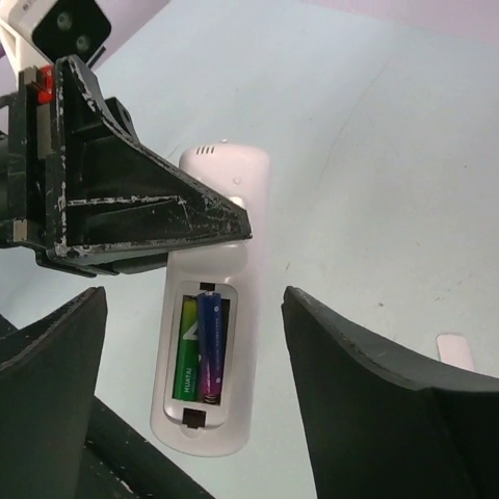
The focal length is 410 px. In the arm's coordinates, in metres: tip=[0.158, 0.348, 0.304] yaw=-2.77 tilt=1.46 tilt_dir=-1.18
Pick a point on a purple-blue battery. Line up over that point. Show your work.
Purple-blue battery: pixel (211, 348)
Where the gripper would land: (210, 332)
Error right in the image ≈ -0.001 m
Error up in the image ≈ -0.006 m
Image right, in the arm's axes = (cos(yaw), sin(yaw)) = (cos(-2.77), sin(-2.77)) = (-0.932, -0.363)
Image up, in the arm's axes = (-sin(yaw), cos(yaw)) = (0.363, -0.932)
Move = error right × image right + error up × image up = -0.001 × (-0.932, -0.363) + (-0.006) × (0.363, -0.932) = (-0.001, 0.006) m
New position = tip + move = (0.158, 0.348) + (-0.001, 0.006) = (0.157, 0.354) m
Distance to move = √((-0.001)² + 0.006²) = 0.006 m
Lined up before moving (within 0.02 m)? 0.006 < 0.02, so yes
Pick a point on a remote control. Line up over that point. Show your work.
Remote control: pixel (213, 273)
Where the gripper would land: (210, 332)
Error right in the image ≈ 0.003 m
Error up in the image ≈ 0.024 m
Image right, in the arm's axes = (cos(yaw), sin(yaw)) = (cos(-2.77), sin(-2.77)) = (-0.932, -0.363)
Image up, in the arm's axes = (-sin(yaw), cos(yaw)) = (0.363, -0.932)
Move = error right × image right + error up × image up = 0.003 × (-0.932, -0.363) + 0.024 × (0.363, -0.932) = (0.006, -0.023) m
New position = tip + move = (0.158, 0.348) + (0.006, -0.023) = (0.164, 0.325) m
Distance to move = √(0.006² + (-0.023)²) = 0.024 m
Lined up before moving (within 0.02 m)? 0.024 ≥ 0.02, so no
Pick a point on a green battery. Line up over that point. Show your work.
Green battery: pixel (185, 363)
Where the gripper would land: (210, 332)
Error right in the image ≈ -0.013 m
Error up in the image ≈ -0.010 m
Image right, in the arm's axes = (cos(yaw), sin(yaw)) = (cos(-2.77), sin(-2.77)) = (-0.932, -0.363)
Image up, in the arm's axes = (-sin(yaw), cos(yaw)) = (0.363, -0.932)
Move = error right × image right + error up × image up = -0.013 × (-0.932, -0.363) + (-0.010) × (0.363, -0.932) = (0.008, 0.014) m
New position = tip + move = (0.158, 0.348) + (0.008, 0.014) = (0.166, 0.362) m
Distance to move = √(0.008² + 0.014²) = 0.016 m
Lined up before moving (within 0.02 m)? 0.016 < 0.02, so yes
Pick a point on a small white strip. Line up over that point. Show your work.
Small white strip: pixel (456, 348)
Where the gripper would land: (210, 332)
Error right in the image ≈ 0.196 m
Error up in the image ≈ 0.063 m (as if seen from straight overhead; perspective puts the point's pixel below the landing spot)
Image right, in the arm's axes = (cos(yaw), sin(yaw)) = (cos(-2.77), sin(-2.77)) = (-0.932, -0.363)
Image up, in the arm's axes = (-sin(yaw), cos(yaw)) = (0.363, -0.932)
Move = error right × image right + error up × image up = 0.196 × (-0.932, -0.363) + 0.063 × (0.363, -0.932) = (-0.160, -0.130) m
New position = tip + move = (0.158, 0.348) + (-0.160, -0.130) = (-0.002, 0.218) m
Distance to move = √((-0.160)² + (-0.130)²) = 0.206 m
Lined up before moving (within 0.02 m)? 0.206 ≥ 0.02, so no
